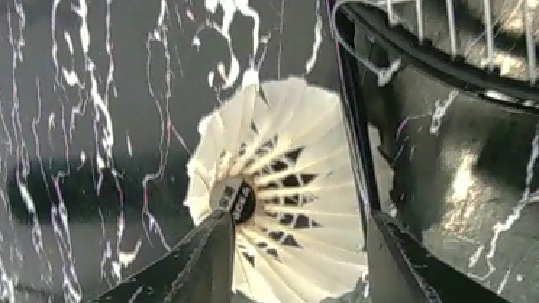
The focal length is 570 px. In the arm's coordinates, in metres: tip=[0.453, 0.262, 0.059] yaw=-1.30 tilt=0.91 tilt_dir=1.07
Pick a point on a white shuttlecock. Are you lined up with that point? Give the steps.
White shuttlecock: at (270, 164)
Going straight down, the gripper lands at: (365, 196)
Error right in the image ≈ -0.020 m
Error up in the image ≈ 0.010 m
Image right, in the arm's axes = (cos(yaw), sin(yaw)) = (cos(-1.30), sin(-1.30)) = (0.267, -0.964)
Image up, in the arm's axes = (-sin(yaw), cos(yaw)) = (0.964, 0.267)
Move = error right × image right + error up × image up = -0.020 × (0.267, -0.964) + 0.010 × (0.964, 0.267) = (0.004, 0.022) m
New position = tip + move = (0.453, 0.262) + (0.004, 0.022) = (0.457, 0.284) m
Length of the move = √(0.004² + 0.022²) = 0.022 m
Lined up (within 0.02 m)? 0.022 ≥ 0.02, so no
